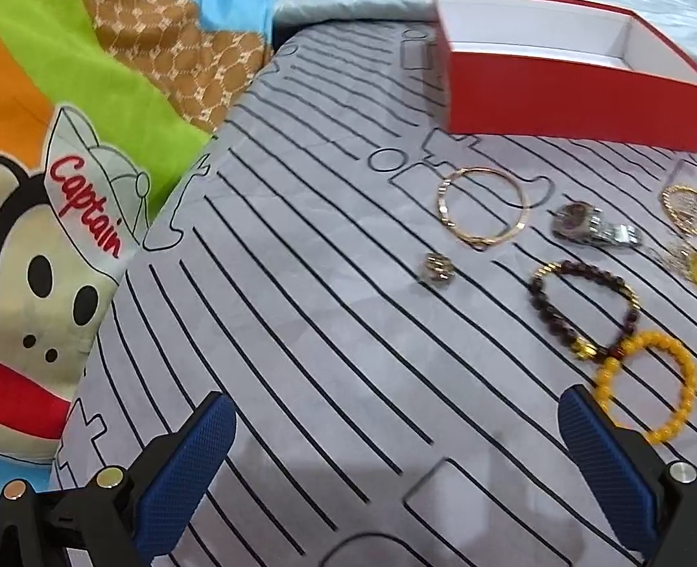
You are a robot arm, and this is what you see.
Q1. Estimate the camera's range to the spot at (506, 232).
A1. 213 millimetres

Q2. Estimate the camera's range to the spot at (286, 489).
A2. 156 millimetres

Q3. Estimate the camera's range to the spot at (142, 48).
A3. 320 millimetres

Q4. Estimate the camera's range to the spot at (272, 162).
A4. 269 millimetres

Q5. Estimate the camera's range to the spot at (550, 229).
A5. 210 millimetres

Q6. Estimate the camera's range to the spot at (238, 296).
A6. 213 millimetres

